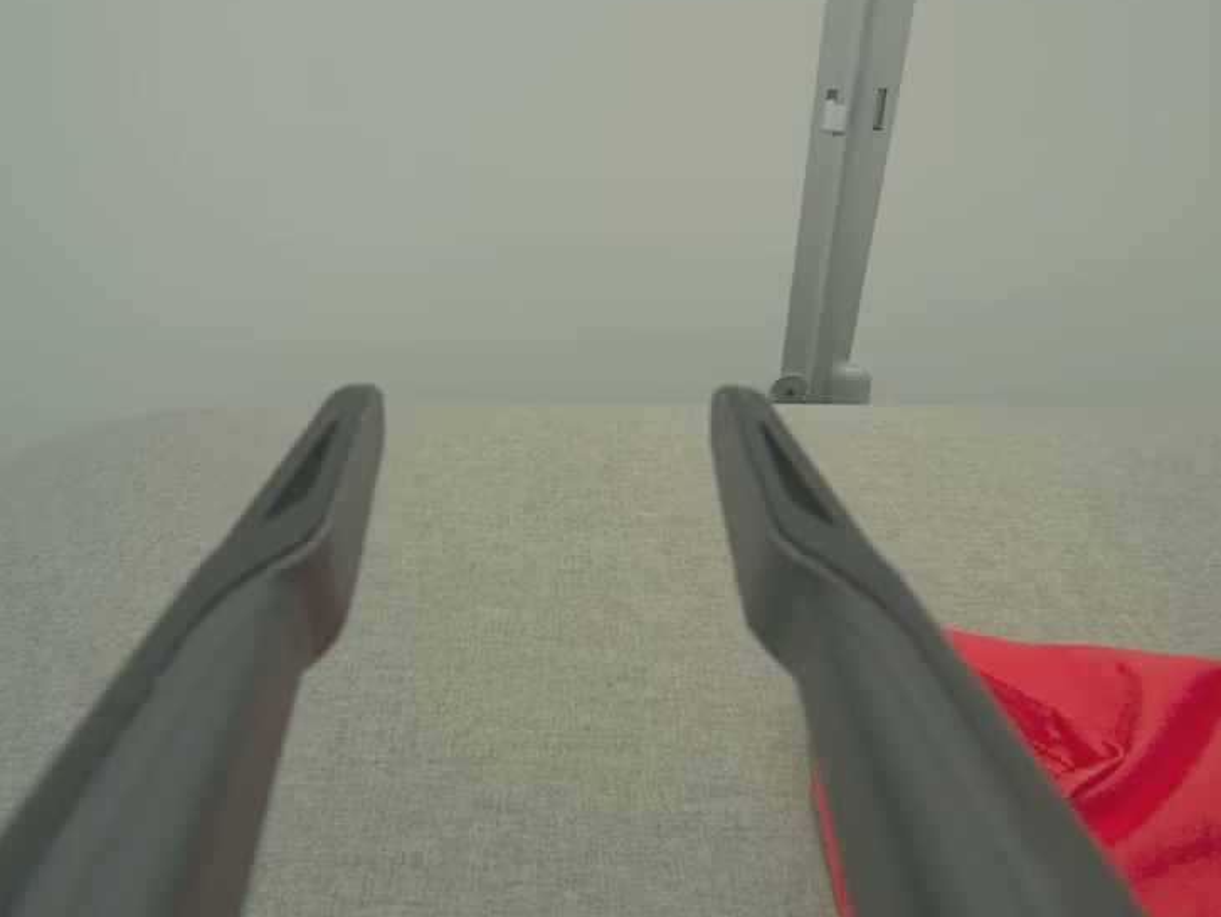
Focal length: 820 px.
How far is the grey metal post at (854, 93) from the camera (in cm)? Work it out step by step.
Real size: about 7.1 cm
Edges: (816, 88), (898, 99)
Apparent size = sqrt((898 - 816)^2 + (99 - 88)^2) = 83 px
Depth = focal length * real size / apparent size = 820 * 7.1 / 83 = 70.1 cm
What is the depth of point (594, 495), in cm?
39.3
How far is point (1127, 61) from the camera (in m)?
0.660
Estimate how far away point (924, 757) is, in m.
0.064
